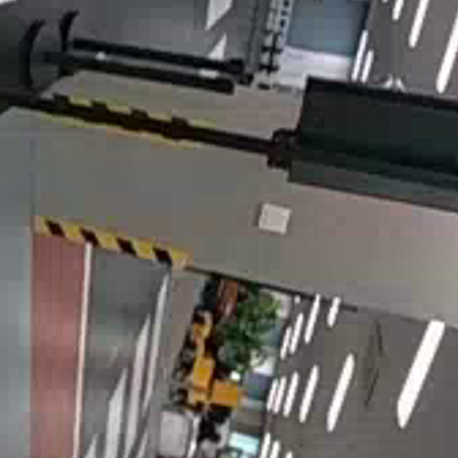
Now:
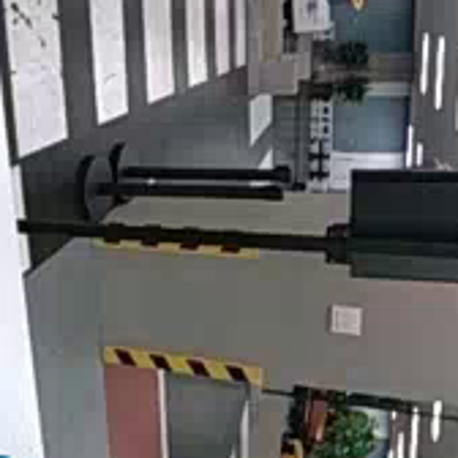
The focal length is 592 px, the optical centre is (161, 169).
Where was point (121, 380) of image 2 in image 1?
[49, 248]
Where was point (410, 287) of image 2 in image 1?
[339, 195]
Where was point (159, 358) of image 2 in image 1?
[89, 233]
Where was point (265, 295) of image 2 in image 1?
[201, 186]
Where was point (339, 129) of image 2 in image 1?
[296, 24]
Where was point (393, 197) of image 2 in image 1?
[344, 111]
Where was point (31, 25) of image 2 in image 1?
out of view
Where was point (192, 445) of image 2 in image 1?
[111, 308]
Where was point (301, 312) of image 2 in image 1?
[232, 206]
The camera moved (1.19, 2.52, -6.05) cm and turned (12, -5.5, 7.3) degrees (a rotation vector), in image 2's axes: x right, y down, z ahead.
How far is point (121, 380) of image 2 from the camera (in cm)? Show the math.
Match in image 1: (49, 248)
Lens distortion: small
Corrected for the turn = (49, 248) rotated by (-12, 5.5, -7.3) degrees = (122, 388)
Parallax in y = 388 - 380 = 8 px, too small to triangulate
Depth by eye ≈ 324.9 cm
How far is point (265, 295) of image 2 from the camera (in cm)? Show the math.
Match in image 1: (201, 186)
Lens distortion: small
Corrected for the turn = (201, 186) rotated by (-12, 5.5, -7.3) degrees = (271, 304)
Parallax in y = 304 - 295 = 9 px, too small to triangulate
Depth by eye ≈ 262.8 cm
